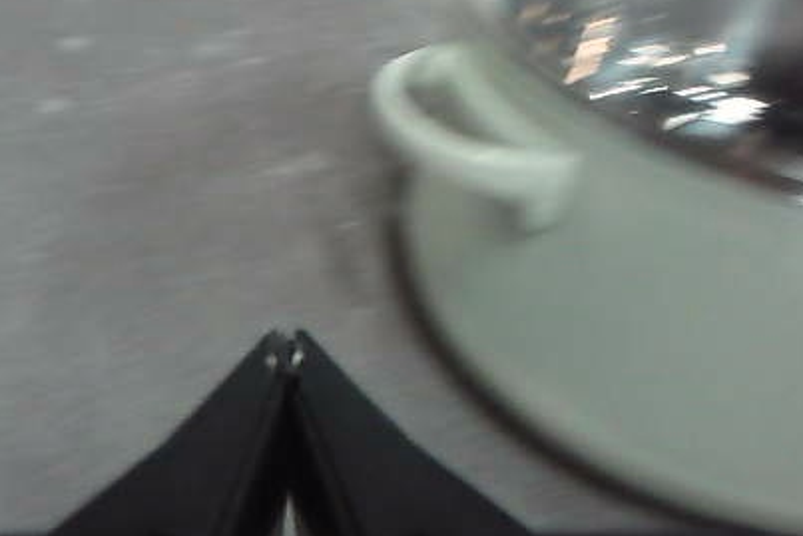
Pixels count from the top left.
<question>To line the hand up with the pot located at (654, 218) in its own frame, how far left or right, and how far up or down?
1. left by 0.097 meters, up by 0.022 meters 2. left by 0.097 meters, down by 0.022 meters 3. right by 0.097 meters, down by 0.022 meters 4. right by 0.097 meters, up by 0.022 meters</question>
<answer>3</answer>
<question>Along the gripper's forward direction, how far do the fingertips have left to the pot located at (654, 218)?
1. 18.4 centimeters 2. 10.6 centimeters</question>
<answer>2</answer>
